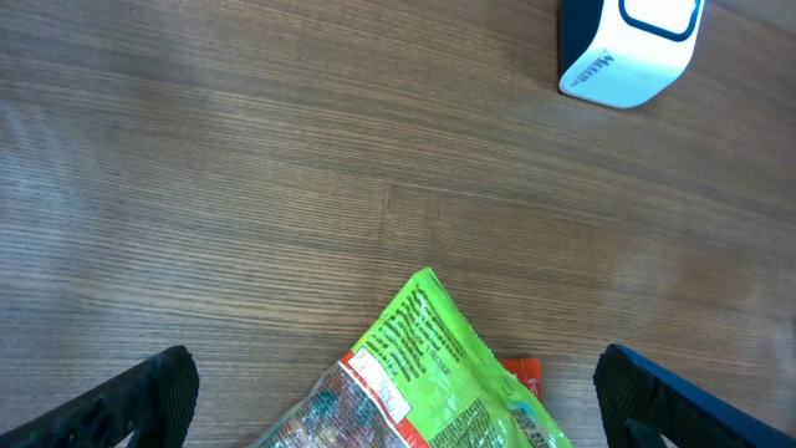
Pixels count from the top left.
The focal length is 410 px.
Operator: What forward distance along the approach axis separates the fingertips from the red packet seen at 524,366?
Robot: Approx. 13.1 centimeters
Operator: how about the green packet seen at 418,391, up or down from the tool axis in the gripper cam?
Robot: Down
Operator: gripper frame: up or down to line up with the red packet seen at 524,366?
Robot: Down
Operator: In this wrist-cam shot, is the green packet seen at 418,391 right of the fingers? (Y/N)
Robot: Y
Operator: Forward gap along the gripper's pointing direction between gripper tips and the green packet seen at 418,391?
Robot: Approx. 9.1 centimeters
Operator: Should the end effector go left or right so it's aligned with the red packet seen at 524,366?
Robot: Right
